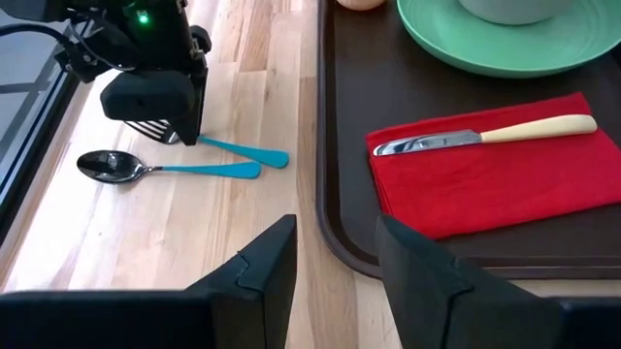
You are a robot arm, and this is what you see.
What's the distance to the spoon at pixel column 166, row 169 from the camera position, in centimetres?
about 34.8 cm

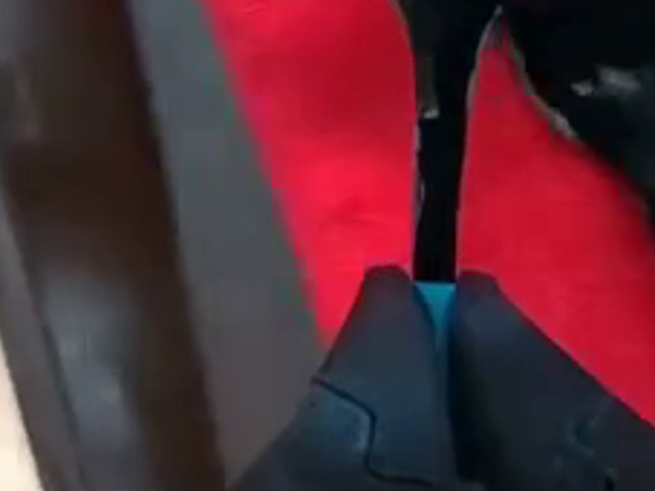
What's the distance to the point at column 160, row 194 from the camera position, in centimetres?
about 14.3 cm

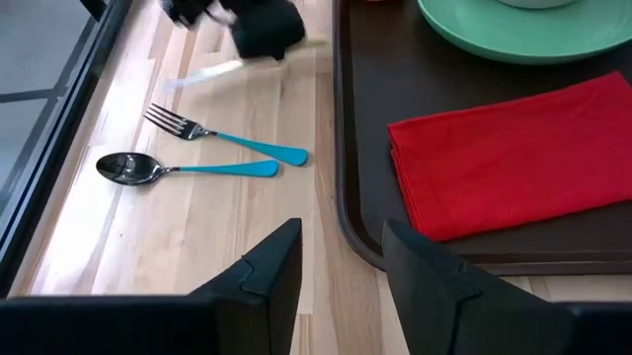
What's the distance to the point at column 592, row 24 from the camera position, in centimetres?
about 33.9 cm

